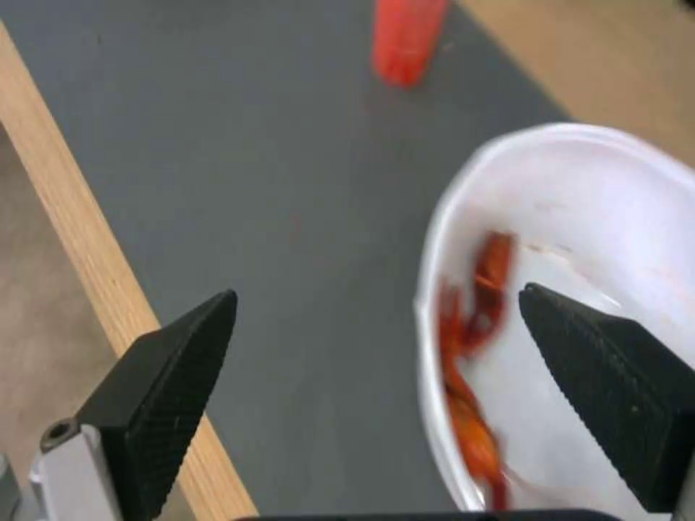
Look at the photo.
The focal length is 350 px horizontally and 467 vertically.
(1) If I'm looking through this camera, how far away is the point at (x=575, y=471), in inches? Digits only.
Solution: 10.1
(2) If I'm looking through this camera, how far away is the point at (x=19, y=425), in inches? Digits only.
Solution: 35.0
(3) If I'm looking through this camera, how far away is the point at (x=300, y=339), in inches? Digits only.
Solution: 10.5
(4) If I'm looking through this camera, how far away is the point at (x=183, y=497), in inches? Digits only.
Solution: 9.1
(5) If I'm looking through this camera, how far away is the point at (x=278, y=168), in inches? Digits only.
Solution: 12.3
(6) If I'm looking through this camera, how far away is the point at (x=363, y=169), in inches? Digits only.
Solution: 12.6
